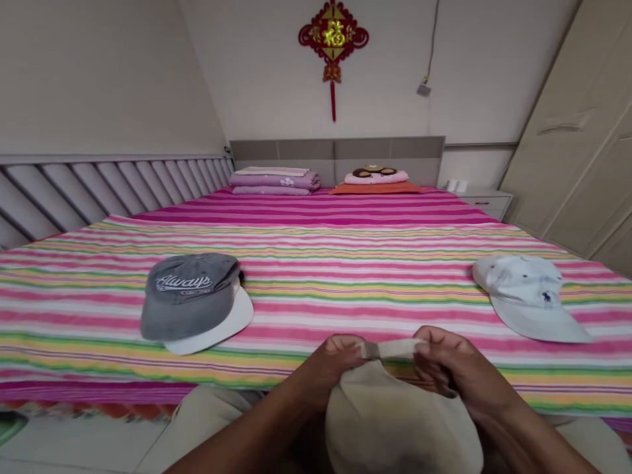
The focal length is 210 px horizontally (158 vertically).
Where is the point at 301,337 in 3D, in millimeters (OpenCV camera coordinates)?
(-26, 267, 418)

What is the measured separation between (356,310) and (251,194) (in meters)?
1.73

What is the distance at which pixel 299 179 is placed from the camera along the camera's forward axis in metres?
1.69

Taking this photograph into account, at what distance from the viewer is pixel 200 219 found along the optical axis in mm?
1211

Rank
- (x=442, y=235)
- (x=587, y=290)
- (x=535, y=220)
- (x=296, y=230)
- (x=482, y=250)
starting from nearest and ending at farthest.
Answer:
1. (x=587, y=290)
2. (x=482, y=250)
3. (x=442, y=235)
4. (x=296, y=230)
5. (x=535, y=220)

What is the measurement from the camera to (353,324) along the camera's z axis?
42.5cm

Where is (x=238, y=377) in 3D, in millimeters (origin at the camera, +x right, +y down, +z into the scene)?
(-137, 340, 394)

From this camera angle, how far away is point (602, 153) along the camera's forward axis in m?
1.01

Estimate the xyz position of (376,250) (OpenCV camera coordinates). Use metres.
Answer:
(0.218, 0.063, 0.710)

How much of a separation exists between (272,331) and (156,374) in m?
0.22

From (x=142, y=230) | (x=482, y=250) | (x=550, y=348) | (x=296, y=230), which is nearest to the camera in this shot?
(x=550, y=348)

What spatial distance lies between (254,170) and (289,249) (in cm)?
129.1

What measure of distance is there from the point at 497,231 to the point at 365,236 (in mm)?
584

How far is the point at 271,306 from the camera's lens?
20.07 inches

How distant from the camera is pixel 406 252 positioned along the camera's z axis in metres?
0.68

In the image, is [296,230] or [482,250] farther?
[296,230]

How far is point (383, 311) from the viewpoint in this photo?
1.456 feet

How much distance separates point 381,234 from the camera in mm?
848

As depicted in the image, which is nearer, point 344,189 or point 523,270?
point 523,270

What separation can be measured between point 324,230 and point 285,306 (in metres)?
0.52

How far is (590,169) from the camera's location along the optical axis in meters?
1.09

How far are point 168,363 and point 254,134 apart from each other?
7.618ft

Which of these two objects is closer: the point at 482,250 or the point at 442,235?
the point at 482,250
